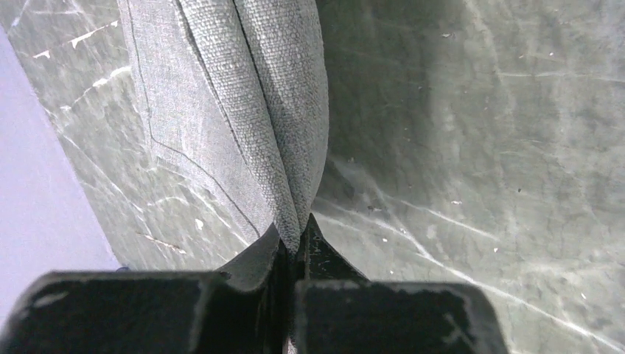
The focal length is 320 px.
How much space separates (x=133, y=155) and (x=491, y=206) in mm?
323

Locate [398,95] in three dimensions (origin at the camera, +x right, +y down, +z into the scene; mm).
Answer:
(41, -39, 149)

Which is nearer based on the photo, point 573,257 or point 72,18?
point 573,257

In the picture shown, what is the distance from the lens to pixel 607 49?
0.342ft

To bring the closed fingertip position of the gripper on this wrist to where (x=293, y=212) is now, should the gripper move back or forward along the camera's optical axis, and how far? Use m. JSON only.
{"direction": "back", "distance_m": 0.028}

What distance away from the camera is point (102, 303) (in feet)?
0.105

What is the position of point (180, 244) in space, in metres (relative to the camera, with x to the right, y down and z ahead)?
(-0.144, 0.072, 0.348)

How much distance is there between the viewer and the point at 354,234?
7.89 inches

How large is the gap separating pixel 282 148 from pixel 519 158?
9.9 cm

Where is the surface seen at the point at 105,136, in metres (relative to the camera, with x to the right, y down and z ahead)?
(-0.223, -0.046, 0.341)

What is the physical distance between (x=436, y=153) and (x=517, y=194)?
0.124ft

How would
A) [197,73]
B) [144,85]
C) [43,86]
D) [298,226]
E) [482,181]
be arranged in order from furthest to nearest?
[43,86] > [144,85] > [197,73] > [482,181] > [298,226]

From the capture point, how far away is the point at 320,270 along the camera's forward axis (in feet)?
0.261

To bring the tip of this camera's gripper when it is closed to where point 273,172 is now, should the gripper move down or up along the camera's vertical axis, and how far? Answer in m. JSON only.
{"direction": "up", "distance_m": 0.020}

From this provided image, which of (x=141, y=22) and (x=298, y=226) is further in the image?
(x=141, y=22)

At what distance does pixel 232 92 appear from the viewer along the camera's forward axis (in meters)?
0.115

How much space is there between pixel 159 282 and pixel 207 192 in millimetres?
253

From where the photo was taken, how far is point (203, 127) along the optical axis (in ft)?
0.769

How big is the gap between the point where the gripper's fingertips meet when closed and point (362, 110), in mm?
63

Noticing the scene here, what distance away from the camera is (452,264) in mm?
170

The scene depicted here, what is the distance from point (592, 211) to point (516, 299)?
2.30 inches

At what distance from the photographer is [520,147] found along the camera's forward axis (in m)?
0.130

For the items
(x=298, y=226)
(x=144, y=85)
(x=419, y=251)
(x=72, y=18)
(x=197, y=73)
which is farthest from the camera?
(x=72, y=18)

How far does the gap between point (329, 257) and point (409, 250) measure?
10.8 centimetres

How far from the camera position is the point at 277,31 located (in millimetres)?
112

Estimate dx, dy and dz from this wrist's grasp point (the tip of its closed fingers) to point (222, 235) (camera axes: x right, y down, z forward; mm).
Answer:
(-76, 34, 142)

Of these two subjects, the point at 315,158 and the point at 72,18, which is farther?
the point at 72,18
